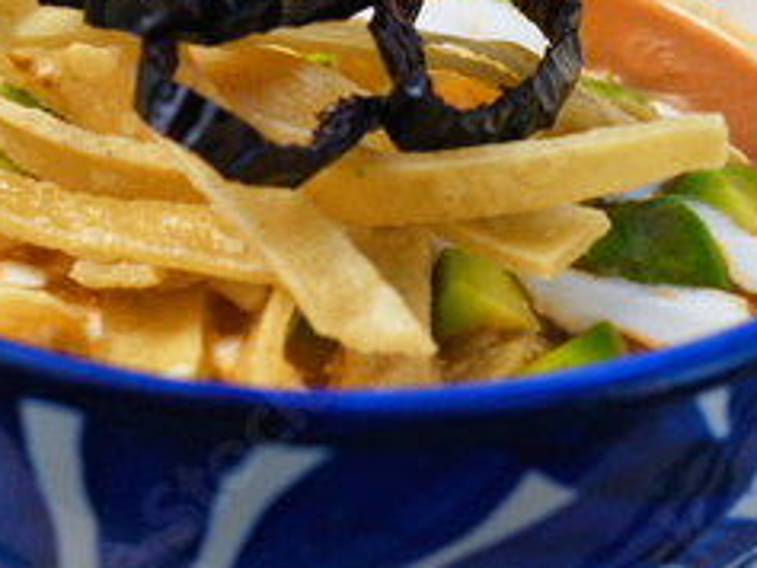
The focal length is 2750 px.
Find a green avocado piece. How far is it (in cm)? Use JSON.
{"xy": [659, 247], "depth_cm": 31.8}
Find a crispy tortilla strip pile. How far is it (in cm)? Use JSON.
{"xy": [225, 221], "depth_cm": 29.1}
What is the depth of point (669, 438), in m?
0.256
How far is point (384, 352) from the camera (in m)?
0.280
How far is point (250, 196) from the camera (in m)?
0.286
